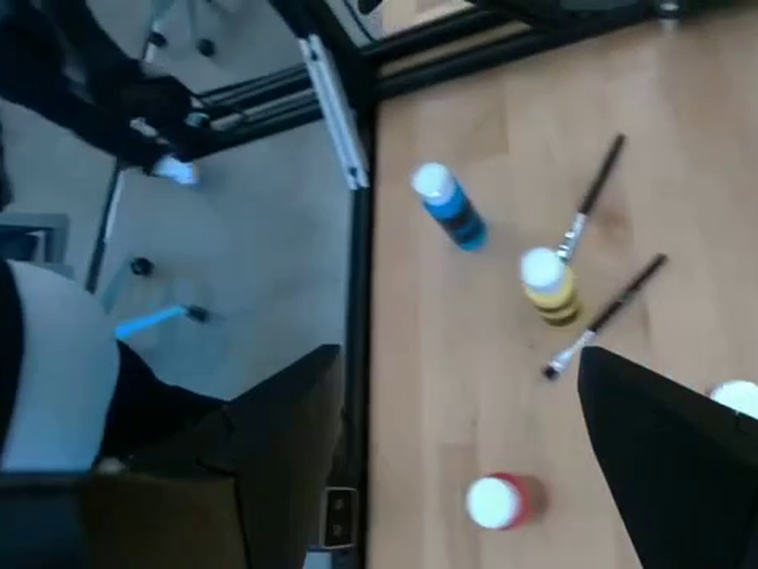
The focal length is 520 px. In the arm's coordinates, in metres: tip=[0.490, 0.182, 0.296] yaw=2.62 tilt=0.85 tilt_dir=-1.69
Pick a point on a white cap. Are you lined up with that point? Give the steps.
White cap: pixel (491, 497)
Where the gripper would land, going straight down: (610, 460)
Gap right in the picture ≈ -0.059 m
Gap up in the picture ≈ -0.024 m
Picture right, in the arm's axes = (cos(yaw), sin(yaw)) = (cos(2.62), sin(2.62)) = (-0.867, 0.498)
Picture up, in the arm's axes = (-sin(yaw), cos(yaw)) = (-0.498, -0.867)
Move = gap right * picture right + gap up * picture up = -0.059 * (-0.867, 0.498) + (-0.024) * (-0.498, -0.867) = (0.063, -0.009) m
New position = tip + move = (0.490, 0.182) + (0.063, -0.009) = (0.553, 0.173) m
Distance to move = sqrt(0.063^2 + (-0.009)^2) = 0.064 m
Lined up (within 0.02 m)? 0.064 >= 0.02, so no
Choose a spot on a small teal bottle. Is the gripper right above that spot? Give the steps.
Small teal bottle: pixel (436, 184)
Where the gripper would land, going straight down: (610, 460)
Gap right in the picture ≈ -0.087 m
Gap up in the picture ≈ 0.192 m
Picture right, in the arm's axes = (cos(yaw), sin(yaw)) = (cos(2.62), sin(2.62)) = (-0.867, 0.498)
Picture up, in the arm's axes = (-sin(yaw), cos(yaw)) = (-0.498, -0.867)
Move = gap right * picture right + gap up * picture up = -0.087 * (-0.867, 0.498) + 0.192 * (-0.498, -0.867) = (-0.020, -0.210) m
New position = tip + move = (0.490, 0.182) + (-0.020, -0.210) = (0.470, -0.028) m
Distance to move = sqrt((-0.020)^2 + (-0.210)^2) = 0.211 m
Lined up (within 0.02 m)? 0.211 >= 0.02, so no
